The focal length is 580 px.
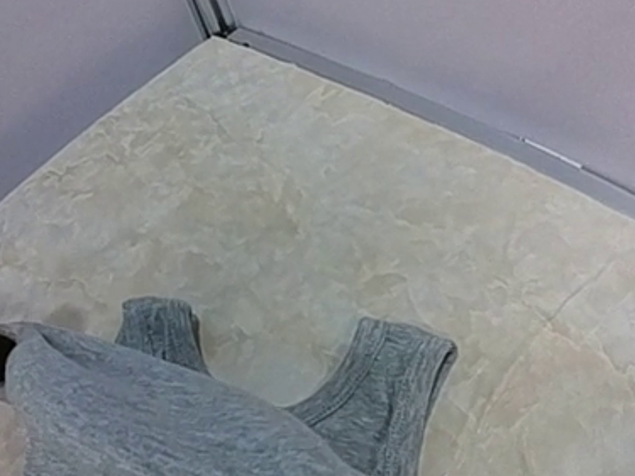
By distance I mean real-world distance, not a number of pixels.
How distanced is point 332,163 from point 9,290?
0.852ft

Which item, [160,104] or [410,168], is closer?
[410,168]

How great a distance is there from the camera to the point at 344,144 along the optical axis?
402 millimetres

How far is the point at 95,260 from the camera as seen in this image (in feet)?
1.281

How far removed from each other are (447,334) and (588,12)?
187 millimetres

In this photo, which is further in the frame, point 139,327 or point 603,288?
point 139,327

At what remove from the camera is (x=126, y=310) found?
0.350 metres

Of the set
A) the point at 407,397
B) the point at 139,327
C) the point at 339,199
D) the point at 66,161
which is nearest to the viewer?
the point at 407,397

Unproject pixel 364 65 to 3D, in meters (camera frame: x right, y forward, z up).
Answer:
(0.039, 0.460, 0.142)

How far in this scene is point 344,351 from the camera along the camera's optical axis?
30.1 cm

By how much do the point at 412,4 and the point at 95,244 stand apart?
0.921 feet

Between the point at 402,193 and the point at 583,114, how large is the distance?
0.124 meters

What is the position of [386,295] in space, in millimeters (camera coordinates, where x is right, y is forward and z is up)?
(38, 316, -32)

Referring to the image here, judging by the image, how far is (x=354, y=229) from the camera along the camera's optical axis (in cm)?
35.1

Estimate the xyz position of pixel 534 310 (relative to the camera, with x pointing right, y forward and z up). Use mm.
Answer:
(114, 288, -38)

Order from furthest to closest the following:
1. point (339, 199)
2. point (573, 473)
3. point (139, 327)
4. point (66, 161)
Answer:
1. point (66, 161)
2. point (339, 199)
3. point (139, 327)
4. point (573, 473)

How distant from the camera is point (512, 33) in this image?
319mm

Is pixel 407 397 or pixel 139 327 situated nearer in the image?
pixel 407 397

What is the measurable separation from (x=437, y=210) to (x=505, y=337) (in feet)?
0.312

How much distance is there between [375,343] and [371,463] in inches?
2.55

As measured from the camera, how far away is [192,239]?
0.380m

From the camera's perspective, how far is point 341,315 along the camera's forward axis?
316 millimetres

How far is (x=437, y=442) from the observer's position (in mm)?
258
